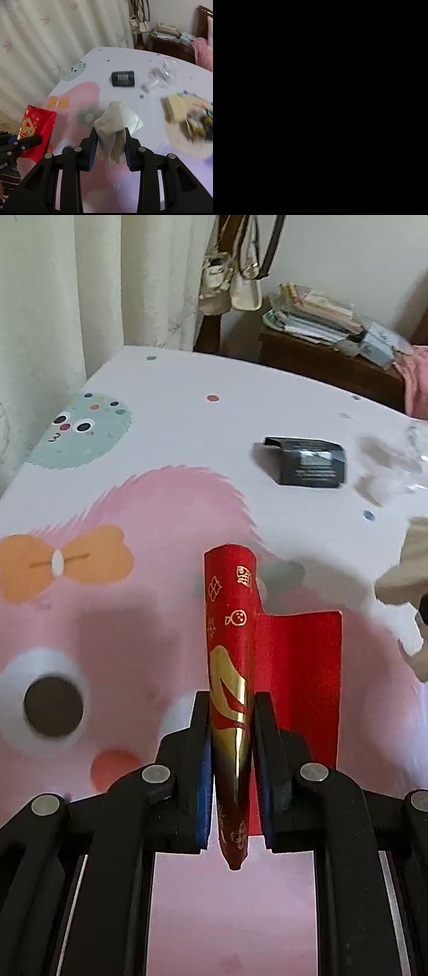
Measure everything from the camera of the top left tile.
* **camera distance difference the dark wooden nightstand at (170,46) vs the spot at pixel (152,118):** 50.2 cm
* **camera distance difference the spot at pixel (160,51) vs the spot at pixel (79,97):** 54.4 cm
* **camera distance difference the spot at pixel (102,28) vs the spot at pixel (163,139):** 33.8 cm
